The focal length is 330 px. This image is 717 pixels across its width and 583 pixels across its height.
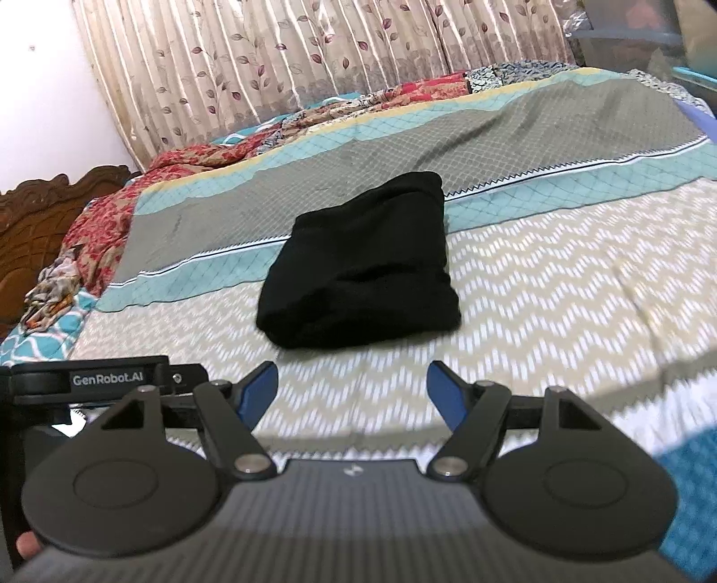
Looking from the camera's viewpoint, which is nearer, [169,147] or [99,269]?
[99,269]

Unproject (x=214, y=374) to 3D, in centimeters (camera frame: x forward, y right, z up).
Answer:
(37.4, -17.3, -10.5)

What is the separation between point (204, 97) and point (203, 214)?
757 mm

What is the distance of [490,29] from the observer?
847 millimetres

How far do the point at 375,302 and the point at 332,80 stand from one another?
1077 millimetres

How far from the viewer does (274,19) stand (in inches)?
35.03

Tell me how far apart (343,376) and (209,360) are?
20.0 cm

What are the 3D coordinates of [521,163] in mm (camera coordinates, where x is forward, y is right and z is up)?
(440, 251, 190)

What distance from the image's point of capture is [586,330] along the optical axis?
0.234 m

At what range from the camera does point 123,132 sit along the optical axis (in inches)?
44.17

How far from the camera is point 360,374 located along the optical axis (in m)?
0.304

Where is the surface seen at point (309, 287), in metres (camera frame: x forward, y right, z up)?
(0.320, -0.045, 0.001)

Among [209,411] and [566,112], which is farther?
[566,112]

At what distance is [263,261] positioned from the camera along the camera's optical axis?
55.5 centimetres

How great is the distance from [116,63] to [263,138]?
2.953 feet

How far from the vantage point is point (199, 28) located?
2.945 feet

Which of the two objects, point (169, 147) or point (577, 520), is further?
point (169, 147)

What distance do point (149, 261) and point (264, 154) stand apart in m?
0.379

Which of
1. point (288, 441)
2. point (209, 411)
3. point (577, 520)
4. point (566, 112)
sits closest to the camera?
point (577, 520)

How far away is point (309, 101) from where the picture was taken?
1.099 meters

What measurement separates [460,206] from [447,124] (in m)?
0.203

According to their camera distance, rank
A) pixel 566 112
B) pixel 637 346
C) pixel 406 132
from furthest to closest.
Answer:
pixel 406 132 → pixel 566 112 → pixel 637 346

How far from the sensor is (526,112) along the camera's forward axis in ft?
1.553
